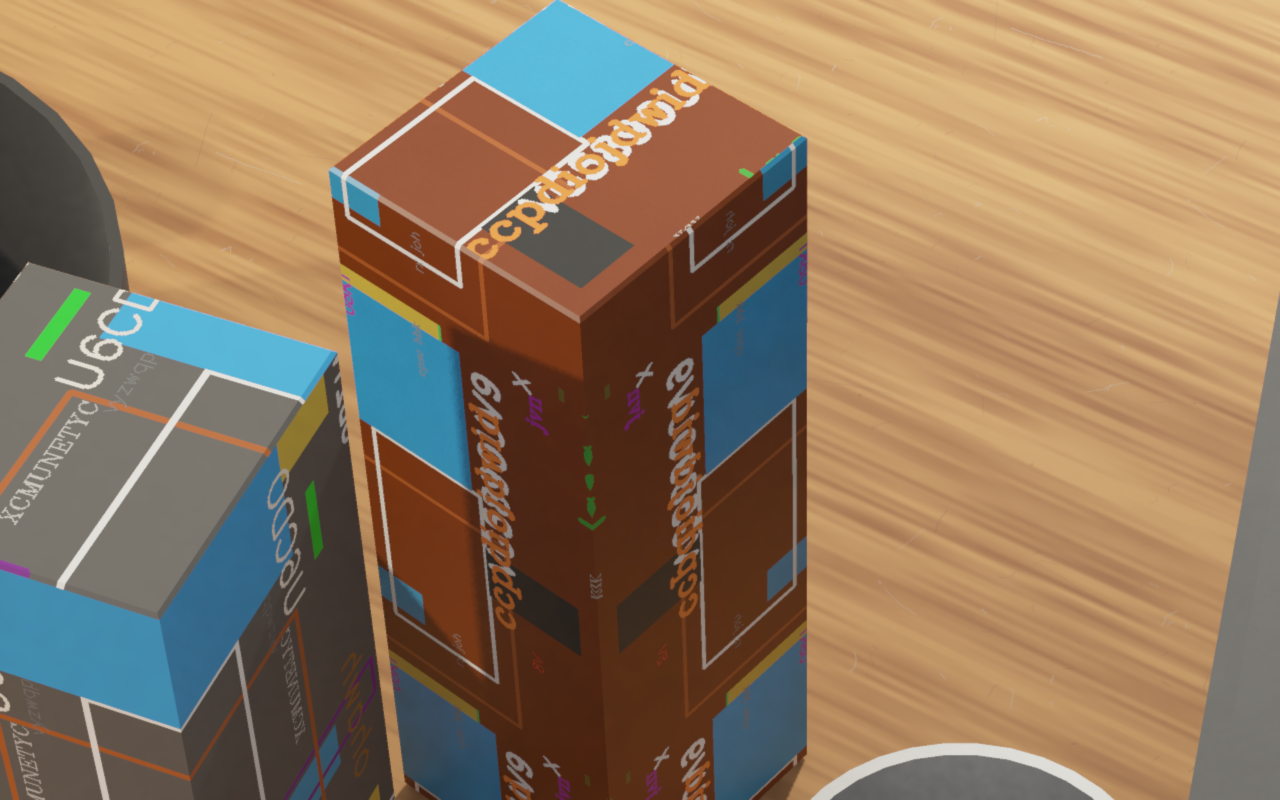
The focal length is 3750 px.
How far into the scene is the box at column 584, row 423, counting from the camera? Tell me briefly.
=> Approximately 734 mm.
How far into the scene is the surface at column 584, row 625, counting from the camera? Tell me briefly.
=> Approximately 782 mm.
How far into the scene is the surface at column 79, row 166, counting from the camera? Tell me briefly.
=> Approximately 877 mm.
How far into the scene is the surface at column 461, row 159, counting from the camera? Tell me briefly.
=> Approximately 745 mm.
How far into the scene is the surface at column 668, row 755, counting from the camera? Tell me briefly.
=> Approximately 833 mm.
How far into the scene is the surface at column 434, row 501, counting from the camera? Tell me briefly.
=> Approximately 796 mm.
